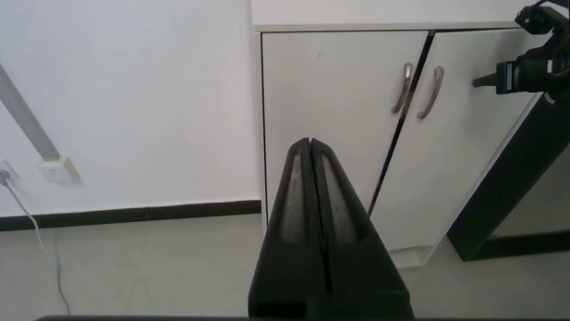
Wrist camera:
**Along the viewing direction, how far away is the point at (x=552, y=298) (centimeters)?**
89.4

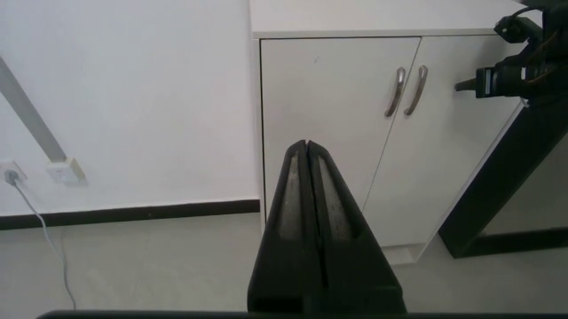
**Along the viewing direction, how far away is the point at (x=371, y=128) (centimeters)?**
50.9

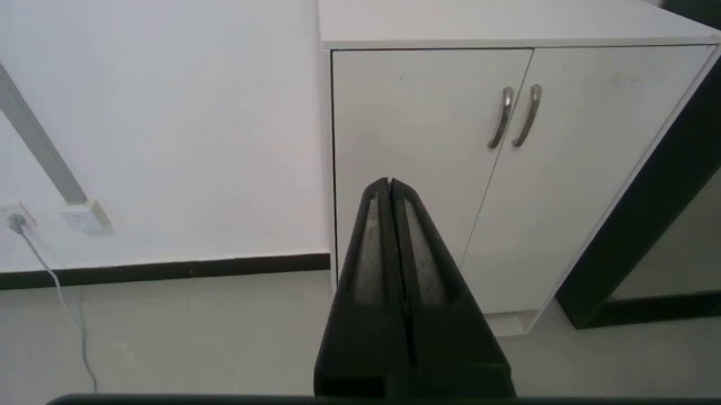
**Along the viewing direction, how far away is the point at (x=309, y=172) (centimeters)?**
81.0

